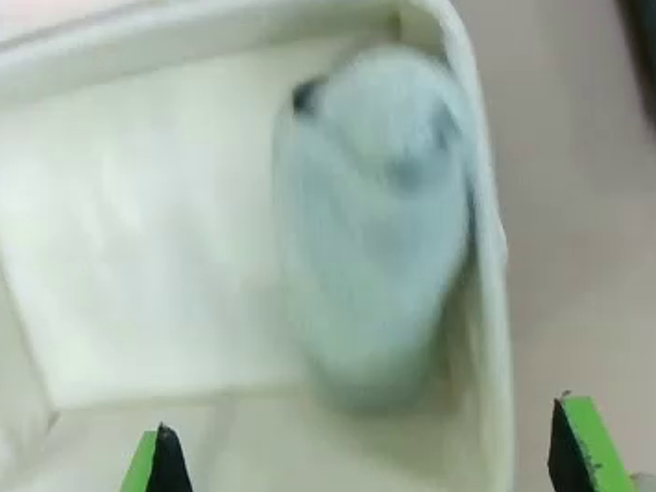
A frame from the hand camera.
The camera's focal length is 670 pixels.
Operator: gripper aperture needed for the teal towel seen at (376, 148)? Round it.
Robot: 7 cm
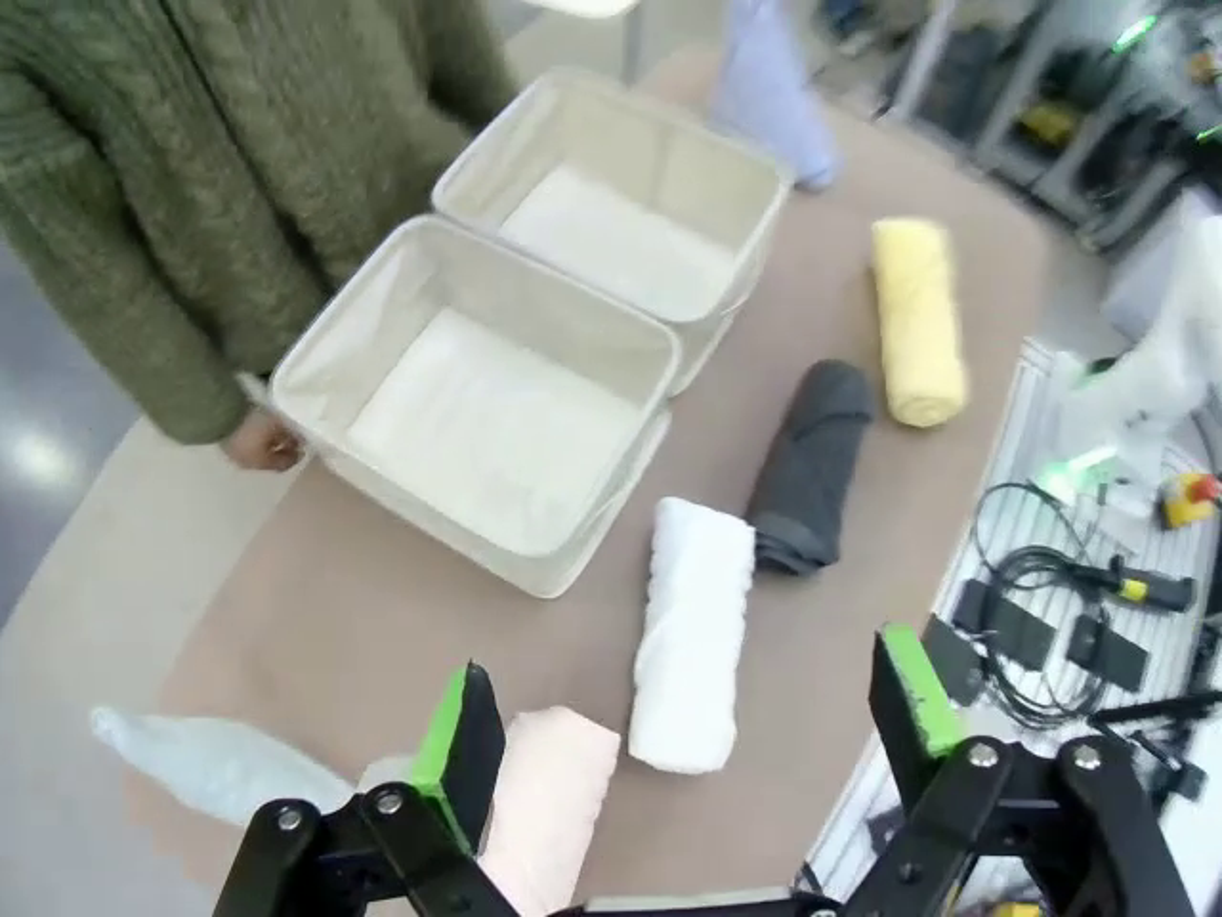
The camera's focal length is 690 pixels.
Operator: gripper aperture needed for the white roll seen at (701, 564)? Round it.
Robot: 8 cm
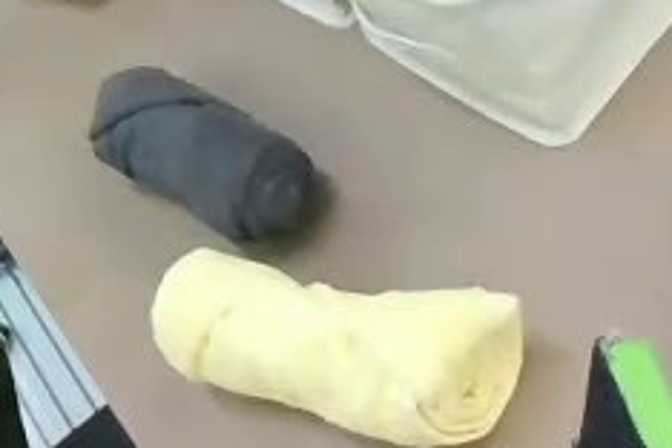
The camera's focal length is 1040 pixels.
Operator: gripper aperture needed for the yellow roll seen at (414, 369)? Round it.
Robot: 7 cm
